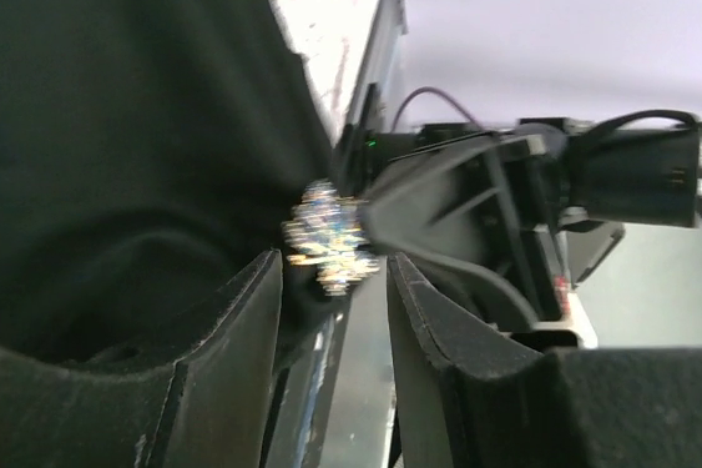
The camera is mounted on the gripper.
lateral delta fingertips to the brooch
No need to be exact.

4 mm to the left

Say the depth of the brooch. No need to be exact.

174 mm

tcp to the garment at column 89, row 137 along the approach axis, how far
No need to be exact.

40 mm

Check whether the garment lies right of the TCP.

no

